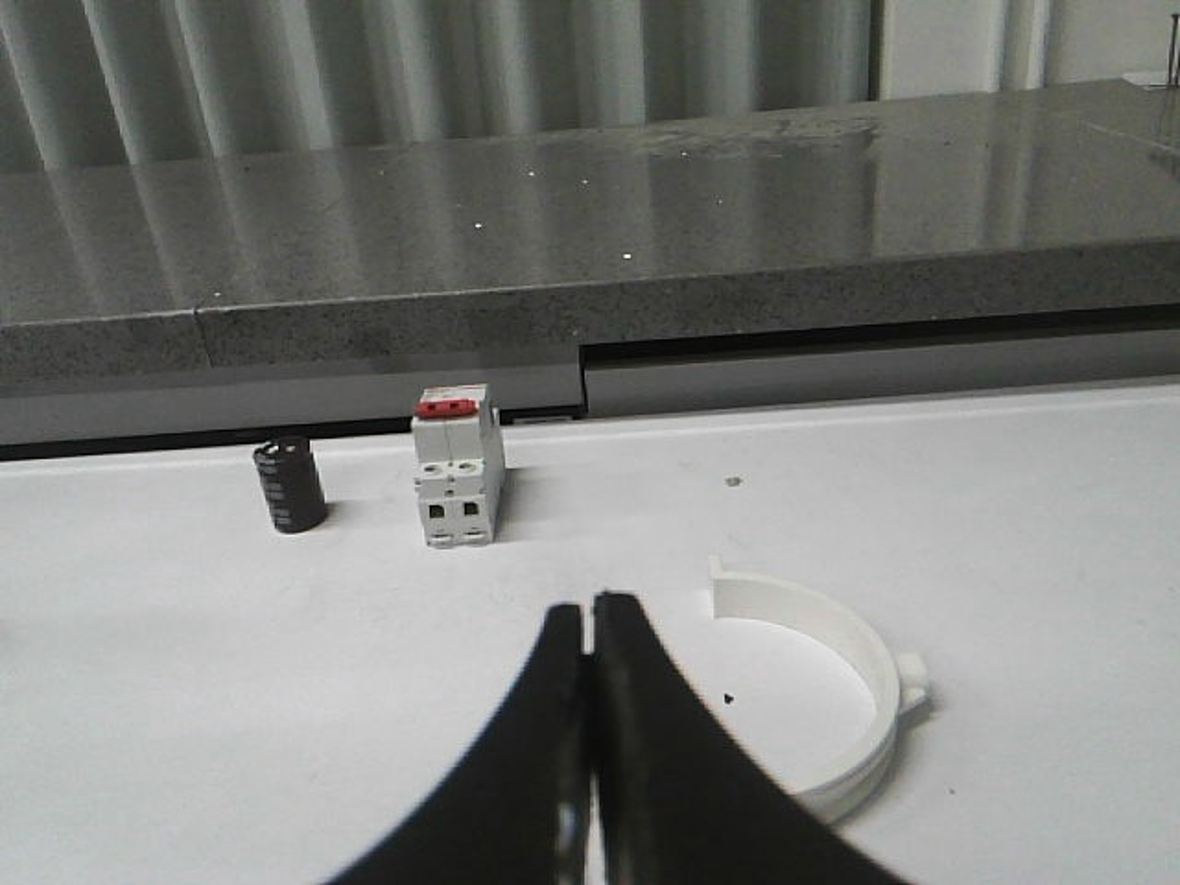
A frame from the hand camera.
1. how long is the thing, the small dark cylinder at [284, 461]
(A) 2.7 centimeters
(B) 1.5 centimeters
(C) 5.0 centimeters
C
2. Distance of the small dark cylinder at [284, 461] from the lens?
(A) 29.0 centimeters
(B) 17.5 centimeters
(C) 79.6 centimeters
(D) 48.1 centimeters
D
